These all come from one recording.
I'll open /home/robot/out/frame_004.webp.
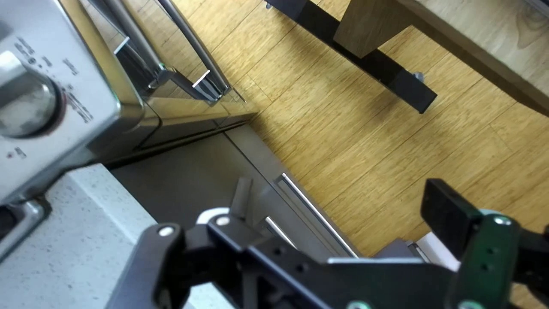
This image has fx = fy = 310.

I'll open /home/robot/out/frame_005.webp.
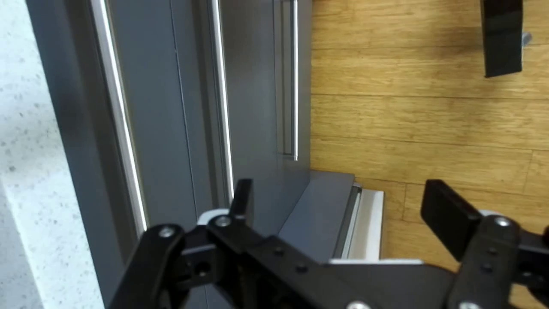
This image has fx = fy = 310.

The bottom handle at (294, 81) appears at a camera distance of 65.8 centimeters.
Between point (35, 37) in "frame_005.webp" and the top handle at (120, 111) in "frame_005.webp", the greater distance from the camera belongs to the top handle at (120, 111) in "frame_005.webp".
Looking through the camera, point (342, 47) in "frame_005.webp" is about 96.5 centimeters away.
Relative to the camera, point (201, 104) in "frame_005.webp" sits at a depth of 39.0 centimeters.
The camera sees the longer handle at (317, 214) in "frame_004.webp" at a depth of 78.8 centimeters.
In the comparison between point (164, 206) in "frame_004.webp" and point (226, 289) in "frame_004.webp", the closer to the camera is point (226, 289) in "frame_004.webp".
